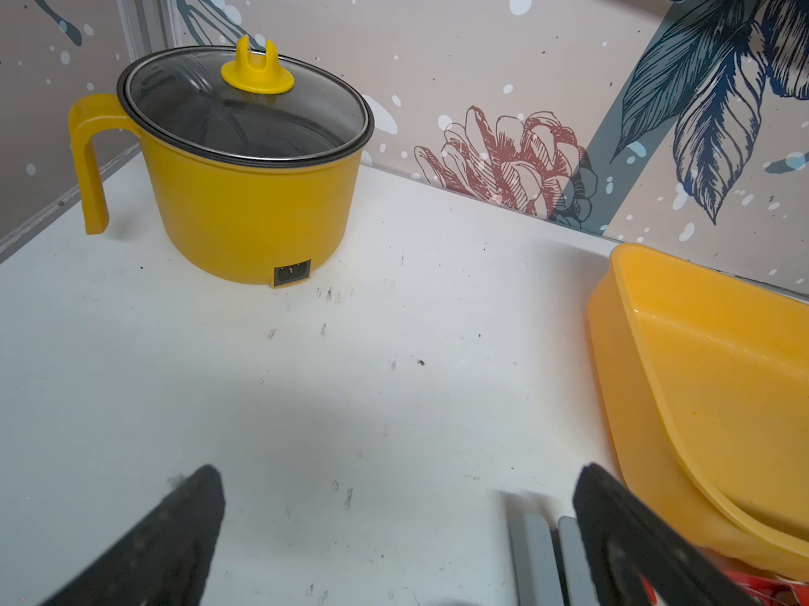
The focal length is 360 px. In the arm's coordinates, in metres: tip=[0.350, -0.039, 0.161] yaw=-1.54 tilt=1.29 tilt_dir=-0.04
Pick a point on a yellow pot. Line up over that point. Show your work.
Yellow pot: pixel (249, 148)
Spot straight below the gripper: (325, 584)
Offset right in the image ~ -0.089 m
Offset up in the image ~ 0.179 m
Image right, in the arm's axes = (cos(yaw), sin(yaw)) = (cos(-1.54), sin(-1.54)) = (0.031, -1.000)
Image up, in the arm's axes = (-sin(yaw), cos(yaw)) = (1.000, 0.031)
Move = offset right * image right + offset up * image up = -0.089 * (0.031, -1.000) + 0.179 * (1.000, 0.031) = (0.176, 0.095) m
Target = tip + move = (0.350, -0.039) + (0.176, 0.095) = (0.526, 0.056) m
Length of the move = sqrt(0.176**2 + 0.095**2) = 0.200 m
Already lined up (within 0.02 m)? 0.200 >= 0.02, so no
